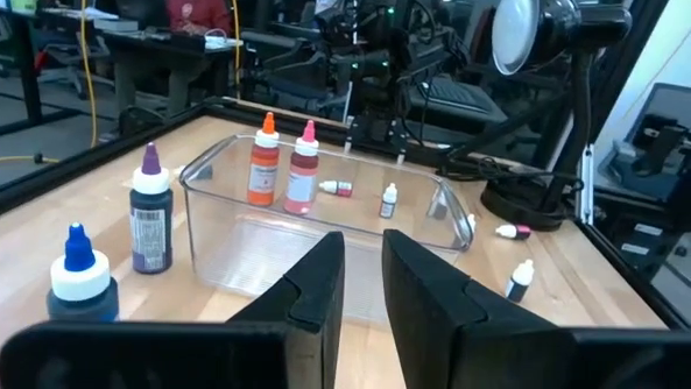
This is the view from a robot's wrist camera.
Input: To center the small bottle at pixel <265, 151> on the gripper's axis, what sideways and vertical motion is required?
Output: left 8.1 cm / down 6.6 cm
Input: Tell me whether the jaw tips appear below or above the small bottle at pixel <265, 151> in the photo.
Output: below
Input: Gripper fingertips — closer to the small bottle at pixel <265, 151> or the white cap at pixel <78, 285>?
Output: the white cap
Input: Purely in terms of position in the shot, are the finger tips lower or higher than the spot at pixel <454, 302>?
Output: higher
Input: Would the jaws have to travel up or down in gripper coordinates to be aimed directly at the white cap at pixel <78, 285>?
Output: down
